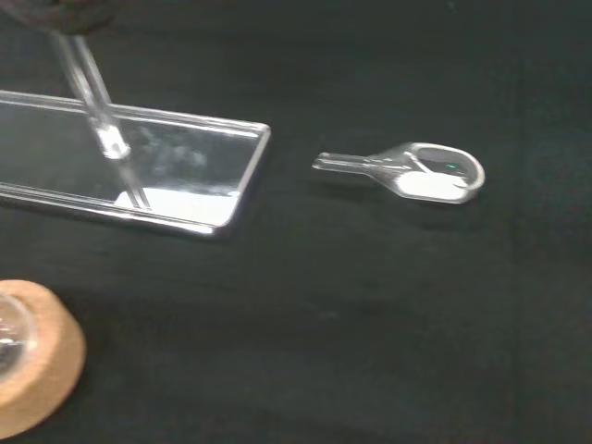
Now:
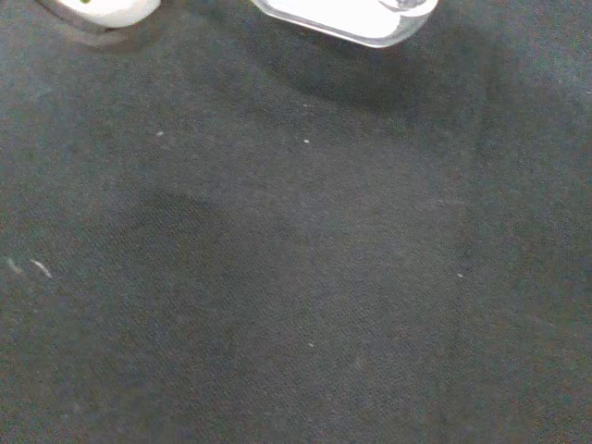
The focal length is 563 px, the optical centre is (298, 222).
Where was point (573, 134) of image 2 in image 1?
[568, 228]
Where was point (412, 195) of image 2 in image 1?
[490, 267]
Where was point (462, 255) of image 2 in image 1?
[520, 291]
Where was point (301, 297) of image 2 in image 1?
[447, 317]
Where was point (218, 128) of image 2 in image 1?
[393, 250]
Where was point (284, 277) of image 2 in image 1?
[438, 310]
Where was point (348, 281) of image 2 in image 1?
[467, 308]
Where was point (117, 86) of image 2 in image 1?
[345, 240]
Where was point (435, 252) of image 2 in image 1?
[506, 291]
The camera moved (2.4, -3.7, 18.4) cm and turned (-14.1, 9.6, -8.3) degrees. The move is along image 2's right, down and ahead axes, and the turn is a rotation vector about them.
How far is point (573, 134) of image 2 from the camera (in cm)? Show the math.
Same point in image 1: (568, 228)
Lens distortion: small
Without the rotation = (568, 228) rotated by (14.1, -9.6, 8.3) degrees = (470, 122)
Parallax in x = 470 - 573 = -103 px
Pixels from centre = 470 - 298 = 172 px
Depth = (focal length * move right - pixels from centre * move ahead) / parallax = (563 * 2.4 - 172 * 18.4) / (-103) = (1351.2 - 3164.8) / (-103) = -1813.6 / (-103) = 17.6 cm
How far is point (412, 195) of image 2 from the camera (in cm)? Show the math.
Same point in image 1: (490, 267)
Lens distortion: small
Without the rotation = (490, 267) rotated by (14.1, -9.6, 8.3) degrees = (392, 148)
Parallax in y = 148 - 195 = -47 px
Pixels from centre = 148 - 222 = -74 px
Depth = (focal length * move down - pixels from centre * move ahead) / parallax = (563 * (-3.7) - (-74) * 18.4) / (-47) = (-2083.1 - (-1361.6)) / (-47) = -721.5 / (-47) = 15.4 cm
